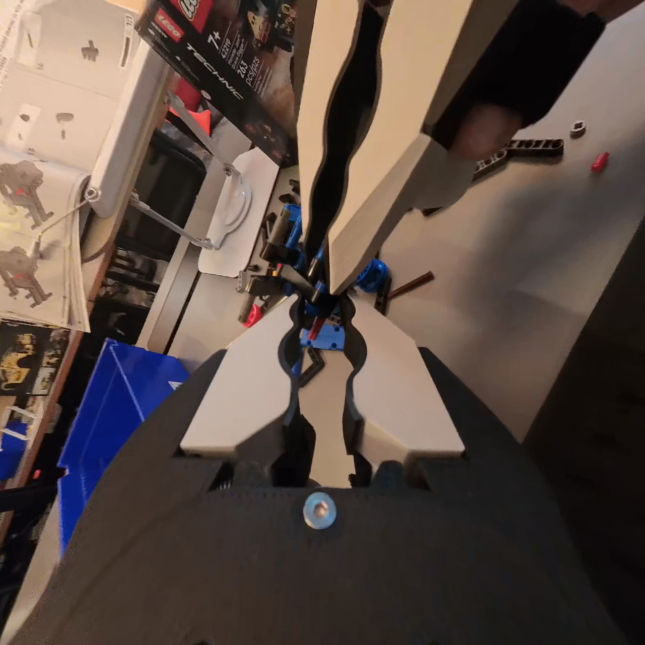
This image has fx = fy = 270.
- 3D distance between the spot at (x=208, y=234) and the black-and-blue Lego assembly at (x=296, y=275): 43.7 cm
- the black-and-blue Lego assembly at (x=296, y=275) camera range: 12.7 cm
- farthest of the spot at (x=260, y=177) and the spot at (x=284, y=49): The spot at (x=260, y=177)
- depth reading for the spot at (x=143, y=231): 126.3 cm
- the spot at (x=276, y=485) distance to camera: 22.5 cm
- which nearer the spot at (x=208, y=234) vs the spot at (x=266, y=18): The spot at (x=266, y=18)
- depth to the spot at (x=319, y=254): 11.6 cm
